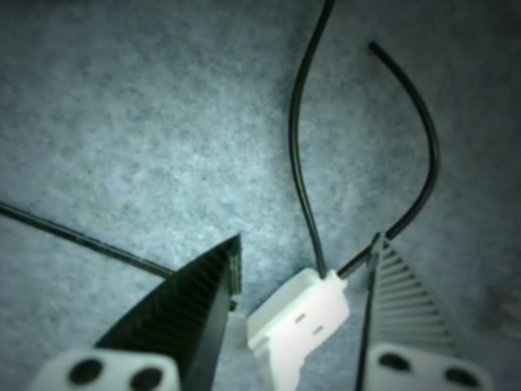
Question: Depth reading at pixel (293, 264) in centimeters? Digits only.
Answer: 19.5

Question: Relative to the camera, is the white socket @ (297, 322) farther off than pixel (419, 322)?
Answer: yes

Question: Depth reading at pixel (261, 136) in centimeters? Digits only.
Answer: 17.4

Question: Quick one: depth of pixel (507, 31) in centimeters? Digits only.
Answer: 16.9

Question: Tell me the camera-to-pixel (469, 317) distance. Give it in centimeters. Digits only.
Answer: 21.1

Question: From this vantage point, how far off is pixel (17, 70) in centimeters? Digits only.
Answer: 15.9

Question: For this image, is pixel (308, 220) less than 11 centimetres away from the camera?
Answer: no

